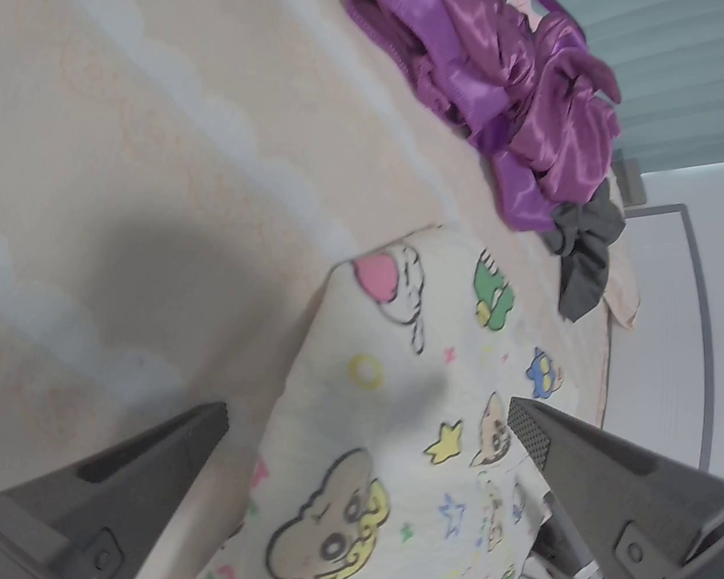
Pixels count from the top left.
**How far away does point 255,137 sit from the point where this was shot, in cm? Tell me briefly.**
Point 255,137 lies at roughly 9.2 centimeters from the camera.

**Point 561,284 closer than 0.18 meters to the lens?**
no

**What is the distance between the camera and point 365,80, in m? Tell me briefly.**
The distance between the lens and point 365,80 is 0.127 meters.

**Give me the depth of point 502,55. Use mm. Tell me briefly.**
Point 502,55 appears at a camera distance of 145 millimeters.

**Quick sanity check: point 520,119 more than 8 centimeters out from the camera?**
yes

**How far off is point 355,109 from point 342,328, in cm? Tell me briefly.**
The 3D distance between point 342,328 and point 355,109 comes to 9.7 centimeters.

